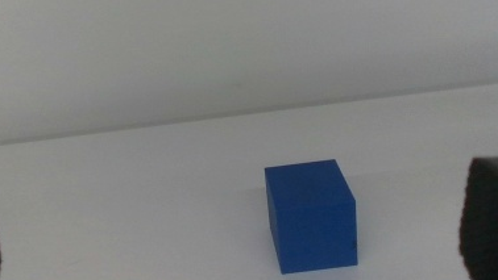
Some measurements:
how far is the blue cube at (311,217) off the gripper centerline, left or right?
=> Right 6.2 cm
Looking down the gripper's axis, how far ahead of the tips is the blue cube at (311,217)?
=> Roughly 21.0 cm
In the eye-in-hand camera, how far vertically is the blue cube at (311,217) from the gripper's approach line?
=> Down 15.3 cm
